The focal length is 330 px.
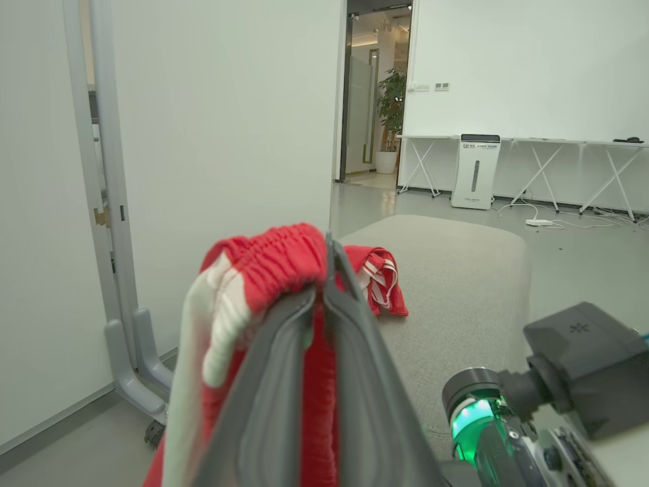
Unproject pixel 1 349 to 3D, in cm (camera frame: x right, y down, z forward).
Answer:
(-58.8, 19.4, 55.4)

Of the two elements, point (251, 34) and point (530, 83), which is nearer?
point (251, 34)

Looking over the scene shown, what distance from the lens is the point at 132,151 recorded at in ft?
2.30

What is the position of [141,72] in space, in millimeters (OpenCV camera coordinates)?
(-398, -374, 682)

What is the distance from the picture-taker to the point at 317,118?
1.31m

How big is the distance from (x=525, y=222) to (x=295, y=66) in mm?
2423

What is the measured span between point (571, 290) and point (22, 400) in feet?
6.49

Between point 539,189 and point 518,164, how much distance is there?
31.3cm

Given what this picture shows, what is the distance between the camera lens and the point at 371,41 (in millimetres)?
4321

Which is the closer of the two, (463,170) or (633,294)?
(633,294)

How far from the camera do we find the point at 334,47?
1301 millimetres

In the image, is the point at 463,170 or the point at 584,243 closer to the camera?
the point at 584,243

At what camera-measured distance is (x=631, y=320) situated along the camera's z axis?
1301mm

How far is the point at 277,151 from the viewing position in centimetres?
113.3

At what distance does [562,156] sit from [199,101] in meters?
3.41

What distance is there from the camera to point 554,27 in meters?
2.79

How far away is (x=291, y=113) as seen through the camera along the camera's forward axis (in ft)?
3.81

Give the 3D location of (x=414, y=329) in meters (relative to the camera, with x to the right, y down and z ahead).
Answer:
(0.143, 0.137, 0.543)

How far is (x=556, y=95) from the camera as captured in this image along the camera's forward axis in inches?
115.92

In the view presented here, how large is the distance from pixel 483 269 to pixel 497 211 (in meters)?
2.79

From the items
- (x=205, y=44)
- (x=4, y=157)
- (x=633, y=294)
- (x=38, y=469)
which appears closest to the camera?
(x=4, y=157)

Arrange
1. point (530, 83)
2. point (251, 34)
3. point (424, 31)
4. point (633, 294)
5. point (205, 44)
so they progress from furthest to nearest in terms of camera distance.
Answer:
point (424, 31) → point (530, 83) → point (633, 294) → point (251, 34) → point (205, 44)

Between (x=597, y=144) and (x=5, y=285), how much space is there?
385.8 cm
